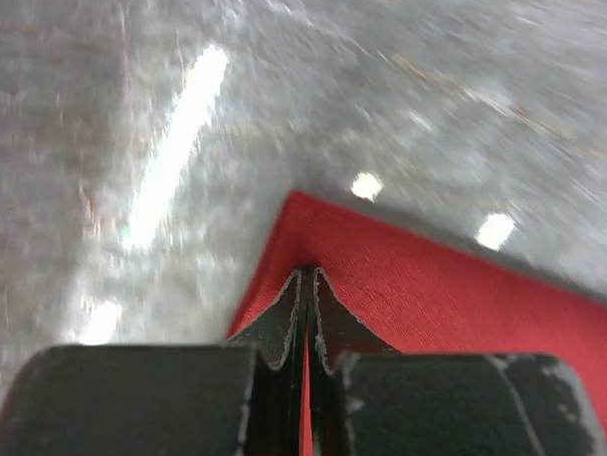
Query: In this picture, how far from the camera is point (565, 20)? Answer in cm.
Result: 13.6 cm
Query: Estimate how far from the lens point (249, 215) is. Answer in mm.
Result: 162 mm
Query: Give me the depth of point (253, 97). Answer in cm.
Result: 14.3 cm
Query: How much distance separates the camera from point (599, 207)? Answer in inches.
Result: 6.6 in
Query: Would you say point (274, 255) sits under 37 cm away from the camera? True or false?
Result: true
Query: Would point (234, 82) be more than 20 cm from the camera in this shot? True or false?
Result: false
